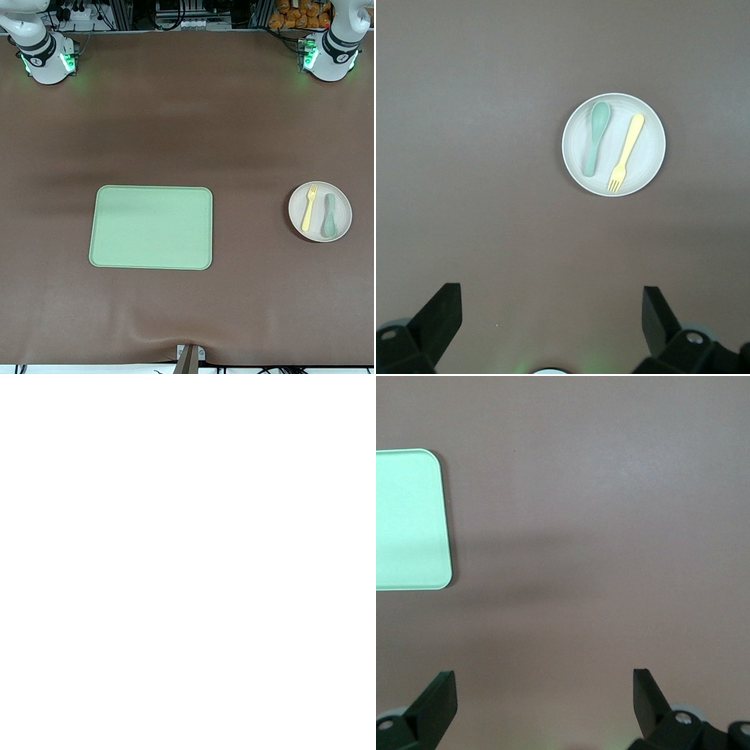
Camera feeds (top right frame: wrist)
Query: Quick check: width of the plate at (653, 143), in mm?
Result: 203mm
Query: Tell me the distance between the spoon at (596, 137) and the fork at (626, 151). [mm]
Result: 66mm
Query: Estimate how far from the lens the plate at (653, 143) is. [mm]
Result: 605mm
